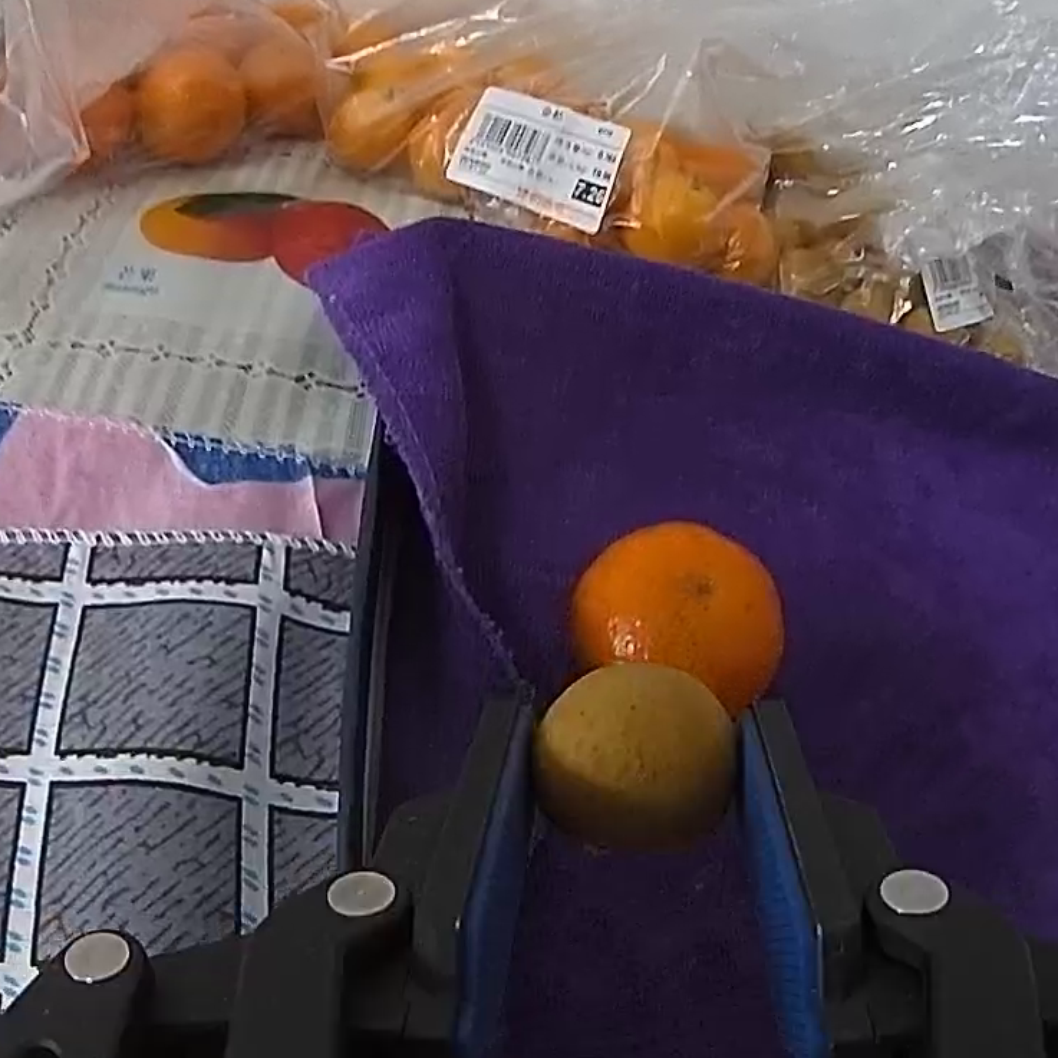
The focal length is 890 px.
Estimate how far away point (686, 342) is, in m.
0.232
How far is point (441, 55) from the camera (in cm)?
26.6
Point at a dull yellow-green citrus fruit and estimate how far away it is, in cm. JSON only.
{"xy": [635, 752], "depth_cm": 10.4}
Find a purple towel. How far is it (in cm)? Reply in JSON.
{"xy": [863, 481], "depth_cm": 24.9}
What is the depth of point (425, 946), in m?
0.071
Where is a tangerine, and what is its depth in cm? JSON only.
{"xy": [678, 610], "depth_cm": 15.8}
